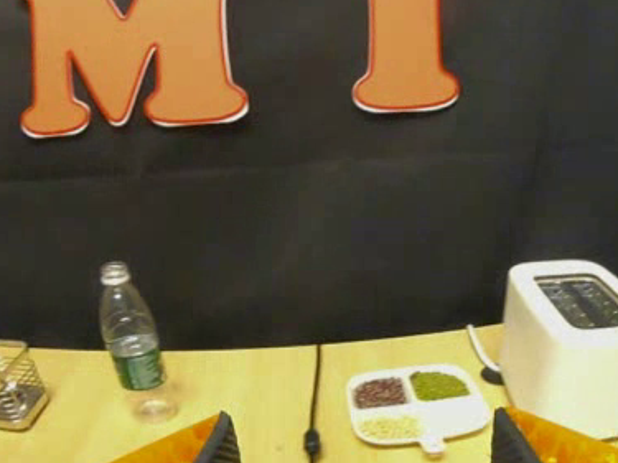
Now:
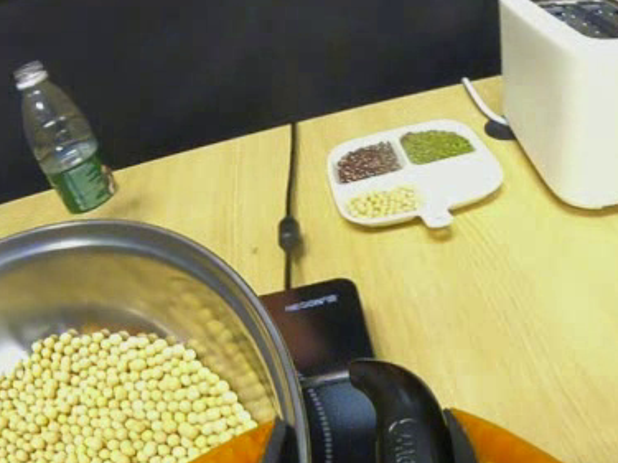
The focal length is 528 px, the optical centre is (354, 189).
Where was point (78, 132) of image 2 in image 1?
[144, 327]
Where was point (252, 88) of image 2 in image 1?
[288, 300]
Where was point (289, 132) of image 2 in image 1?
[315, 353]
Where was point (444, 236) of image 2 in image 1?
[437, 458]
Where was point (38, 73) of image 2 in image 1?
[122, 274]
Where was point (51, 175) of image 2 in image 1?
[114, 356]
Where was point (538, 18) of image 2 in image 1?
[534, 299]
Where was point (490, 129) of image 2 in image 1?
[485, 374]
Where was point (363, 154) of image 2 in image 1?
[377, 384]
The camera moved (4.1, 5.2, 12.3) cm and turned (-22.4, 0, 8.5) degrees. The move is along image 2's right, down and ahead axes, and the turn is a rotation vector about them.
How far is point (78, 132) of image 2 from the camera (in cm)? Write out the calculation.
In image 1: (144, 327)
Lens distortion: too large to triangulate
Estimated depth: about 45.8 cm
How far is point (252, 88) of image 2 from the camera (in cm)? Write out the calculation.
In image 1: (288, 300)
Lens distortion: too large to triangulate
Estimated depth: about 71.5 cm
